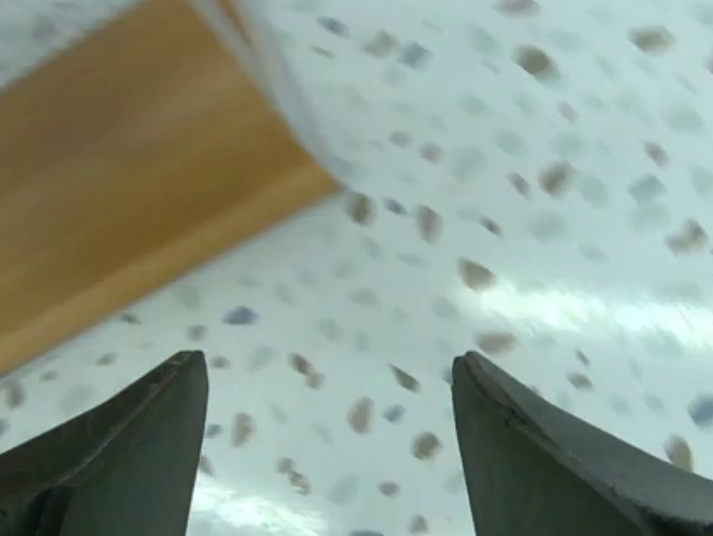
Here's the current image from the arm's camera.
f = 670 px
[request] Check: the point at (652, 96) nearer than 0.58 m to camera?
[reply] Yep
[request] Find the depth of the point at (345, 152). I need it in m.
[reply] Approx. 0.410 m
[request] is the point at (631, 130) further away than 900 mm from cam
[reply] Nope
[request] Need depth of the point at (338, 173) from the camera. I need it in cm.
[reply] Approx. 40.1 cm
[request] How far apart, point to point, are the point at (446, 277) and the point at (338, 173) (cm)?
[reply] Approx. 8.9 cm
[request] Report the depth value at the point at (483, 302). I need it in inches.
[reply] Approx. 14.7 in
